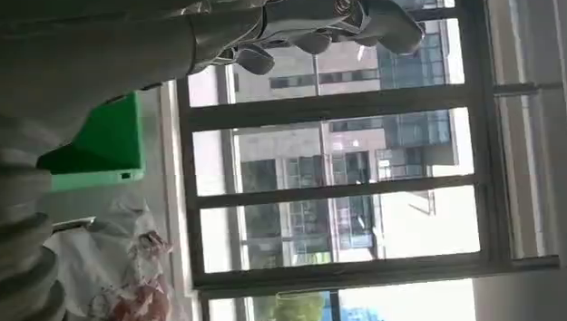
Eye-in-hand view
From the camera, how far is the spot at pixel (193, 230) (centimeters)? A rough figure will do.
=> 270 cm.
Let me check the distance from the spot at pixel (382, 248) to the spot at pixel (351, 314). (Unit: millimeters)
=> 519 mm.
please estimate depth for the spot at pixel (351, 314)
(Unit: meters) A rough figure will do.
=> 2.69 m.
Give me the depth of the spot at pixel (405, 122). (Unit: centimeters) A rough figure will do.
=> 243 cm.
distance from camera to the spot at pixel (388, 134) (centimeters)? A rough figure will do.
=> 246 cm.
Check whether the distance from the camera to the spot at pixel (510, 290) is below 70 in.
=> Nope.
